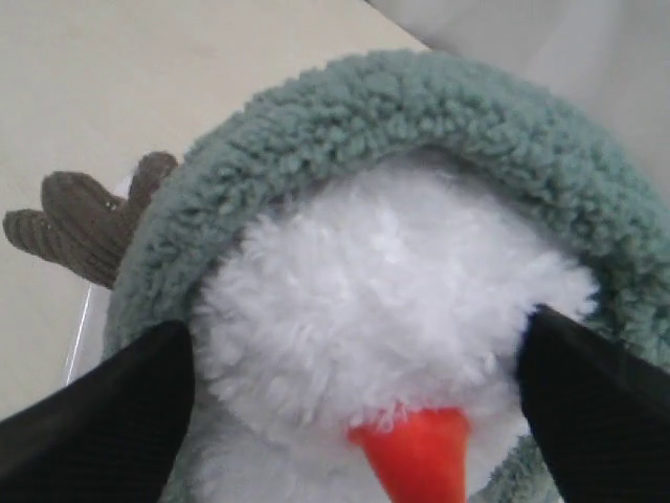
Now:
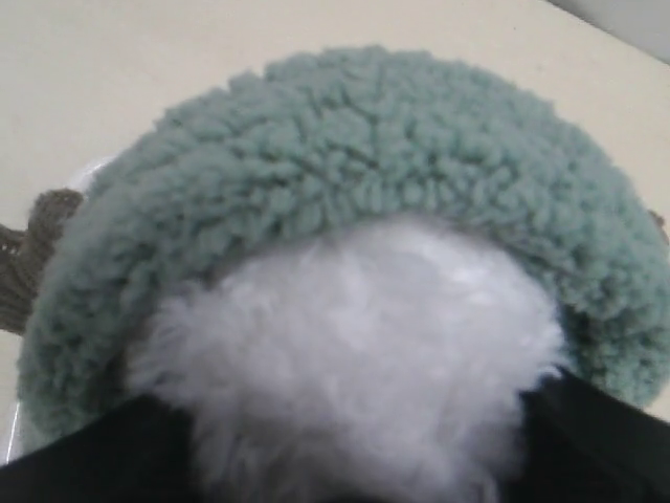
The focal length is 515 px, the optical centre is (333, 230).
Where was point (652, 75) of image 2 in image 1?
out of view
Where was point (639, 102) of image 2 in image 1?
out of view
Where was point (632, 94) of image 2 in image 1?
out of view
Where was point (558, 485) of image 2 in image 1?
on the gripper
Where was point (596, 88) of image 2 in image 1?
out of view
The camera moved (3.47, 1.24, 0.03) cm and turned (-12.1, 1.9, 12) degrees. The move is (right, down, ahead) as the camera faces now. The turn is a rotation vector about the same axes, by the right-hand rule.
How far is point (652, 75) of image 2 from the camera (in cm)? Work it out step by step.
Match in image 1: out of view, so can't triangulate
Depth by eye ≈ 33.5 cm
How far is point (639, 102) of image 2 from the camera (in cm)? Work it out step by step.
Match in image 1: out of view, so can't triangulate
Depth by eye ≈ 32.9 cm
